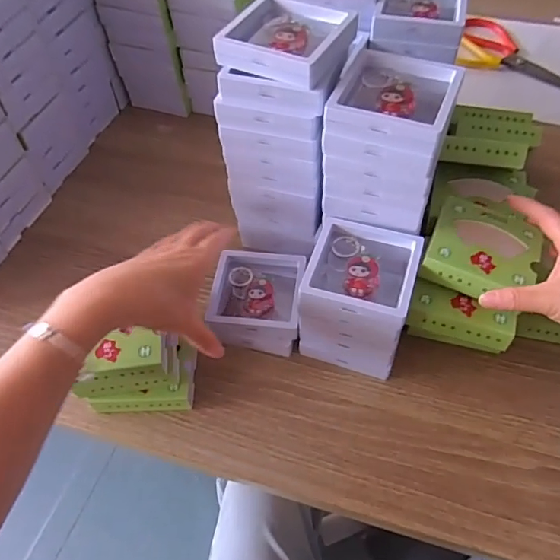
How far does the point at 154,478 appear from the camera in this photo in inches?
45.07

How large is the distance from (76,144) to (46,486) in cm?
82.7

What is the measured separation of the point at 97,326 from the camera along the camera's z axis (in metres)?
0.326

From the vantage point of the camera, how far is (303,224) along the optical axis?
19.14 inches

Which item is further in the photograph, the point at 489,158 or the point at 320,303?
the point at 489,158

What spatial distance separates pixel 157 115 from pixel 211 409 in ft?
1.472

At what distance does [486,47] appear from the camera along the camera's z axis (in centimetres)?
75.5

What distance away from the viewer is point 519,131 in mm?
530

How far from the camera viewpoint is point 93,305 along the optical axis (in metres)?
0.322

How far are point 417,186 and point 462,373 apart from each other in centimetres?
18.9

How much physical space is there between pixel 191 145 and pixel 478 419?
0.486 meters

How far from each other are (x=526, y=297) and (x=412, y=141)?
15.0 cm

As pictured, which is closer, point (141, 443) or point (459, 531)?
point (459, 531)

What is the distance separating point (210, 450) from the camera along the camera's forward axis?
1.352ft

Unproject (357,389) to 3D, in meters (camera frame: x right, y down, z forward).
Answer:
(0.074, 0.105, 0.439)

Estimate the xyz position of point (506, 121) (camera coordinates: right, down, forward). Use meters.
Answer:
(0.257, -0.178, 0.549)

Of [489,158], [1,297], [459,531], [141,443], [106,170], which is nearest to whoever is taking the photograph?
[459,531]

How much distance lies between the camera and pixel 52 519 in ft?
3.450

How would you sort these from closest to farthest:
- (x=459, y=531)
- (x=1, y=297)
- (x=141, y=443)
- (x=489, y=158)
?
(x=459, y=531) → (x=141, y=443) → (x=489, y=158) → (x=1, y=297)

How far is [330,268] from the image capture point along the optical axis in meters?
0.419

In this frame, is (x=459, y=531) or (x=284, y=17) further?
(x=284, y=17)

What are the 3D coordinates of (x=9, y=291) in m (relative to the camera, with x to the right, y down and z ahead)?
(-0.298, 0.015, 0.528)

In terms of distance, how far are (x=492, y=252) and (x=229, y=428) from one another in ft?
0.908
